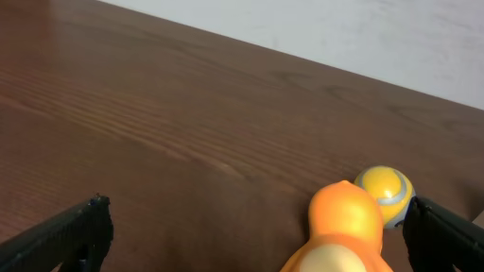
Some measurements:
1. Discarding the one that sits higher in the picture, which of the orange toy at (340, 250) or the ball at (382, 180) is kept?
The orange toy.
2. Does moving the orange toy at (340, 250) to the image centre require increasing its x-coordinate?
No.
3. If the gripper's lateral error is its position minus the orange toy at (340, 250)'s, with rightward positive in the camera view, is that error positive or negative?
Negative.
